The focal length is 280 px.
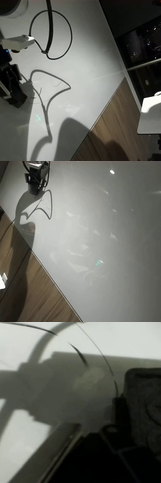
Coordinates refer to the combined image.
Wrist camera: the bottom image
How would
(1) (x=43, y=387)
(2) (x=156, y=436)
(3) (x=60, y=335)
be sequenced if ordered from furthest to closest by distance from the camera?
(3) (x=60, y=335) > (1) (x=43, y=387) > (2) (x=156, y=436)

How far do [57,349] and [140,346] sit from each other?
9.4 cm

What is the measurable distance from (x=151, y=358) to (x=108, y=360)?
0.183 ft

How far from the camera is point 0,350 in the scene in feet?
0.541

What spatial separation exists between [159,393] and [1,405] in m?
0.082

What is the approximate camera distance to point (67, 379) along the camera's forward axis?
0.581ft

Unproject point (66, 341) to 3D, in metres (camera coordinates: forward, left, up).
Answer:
(0.198, 0.010, 0.044)

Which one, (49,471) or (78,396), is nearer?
(49,471)

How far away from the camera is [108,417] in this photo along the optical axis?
174 mm

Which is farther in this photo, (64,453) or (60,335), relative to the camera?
(60,335)

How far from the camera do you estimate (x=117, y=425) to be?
0.125 meters

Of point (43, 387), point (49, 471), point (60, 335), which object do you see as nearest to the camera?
point (49, 471)

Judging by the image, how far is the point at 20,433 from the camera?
0.141m

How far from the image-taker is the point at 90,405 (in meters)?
0.173

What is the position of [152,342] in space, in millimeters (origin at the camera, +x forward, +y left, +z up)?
(264, -71, 59)

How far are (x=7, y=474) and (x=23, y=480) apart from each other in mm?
35

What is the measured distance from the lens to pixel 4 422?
141mm

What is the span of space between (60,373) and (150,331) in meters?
0.145

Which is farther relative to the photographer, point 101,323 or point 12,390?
point 101,323

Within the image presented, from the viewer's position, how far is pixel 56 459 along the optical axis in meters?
0.104

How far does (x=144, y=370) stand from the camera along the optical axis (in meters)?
0.156

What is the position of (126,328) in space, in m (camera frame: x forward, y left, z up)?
(0.255, -0.043, 0.070)
